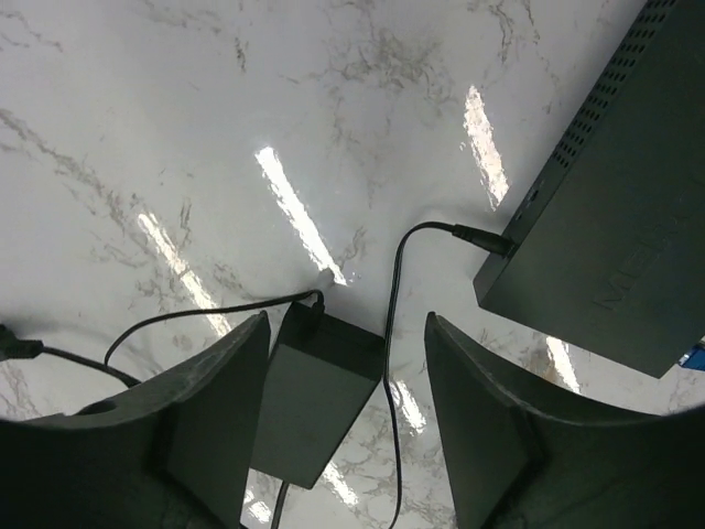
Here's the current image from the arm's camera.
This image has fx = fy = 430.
<question>Please determine whether point (39, 228) is closer to the camera than the switch at (617, 208).
[A] No
[B] Yes</question>
<answer>A</answer>
<question>Please compute the straight-line distance between the switch at (617, 208) and the power brick at (320, 408).
[A] 100 millimeters
[B] 171 millimeters</question>
<answer>B</answer>
<question>Would you say the power brick at (320, 408) or point (542, 166) is farther from the camera?
[A] the power brick at (320, 408)
[B] point (542, 166)</question>
<answer>A</answer>
<question>So is point (249, 214) further from the camera than 100 millimeters, would you say?
[A] Yes
[B] No</question>
<answer>A</answer>
<question>Estimate the distance that separates point (371, 143) and point (39, 228).
[A] 34 millimeters
[B] 109 millimeters
[C] 61 millimeters
[D] 196 millimeters</question>
<answer>D</answer>
<question>I need the actual distance from point (317, 163) to point (359, 447), not the on-screen one.
[A] 411 millimeters
[B] 199 millimeters
[C] 849 millimeters</question>
<answer>B</answer>
<question>Point (371, 143) or point (359, 447): which one is farther away from the camera?
[A] point (371, 143)
[B] point (359, 447)</question>
<answer>B</answer>
